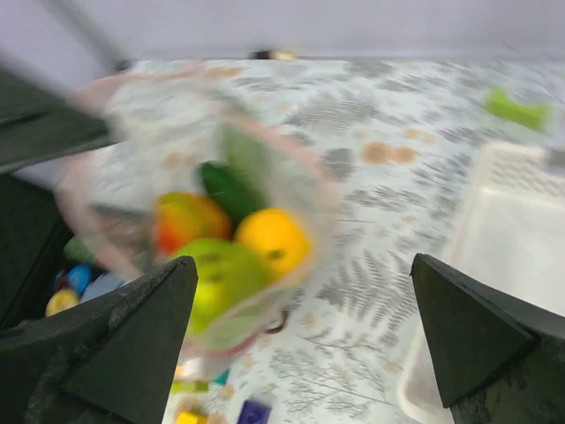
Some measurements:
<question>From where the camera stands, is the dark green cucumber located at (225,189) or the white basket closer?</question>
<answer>the dark green cucumber</answer>
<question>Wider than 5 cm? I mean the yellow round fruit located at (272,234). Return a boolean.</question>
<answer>false</answer>
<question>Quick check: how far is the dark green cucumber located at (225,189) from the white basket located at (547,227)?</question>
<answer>36.9 cm</answer>
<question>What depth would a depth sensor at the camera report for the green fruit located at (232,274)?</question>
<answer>24.3 cm</answer>
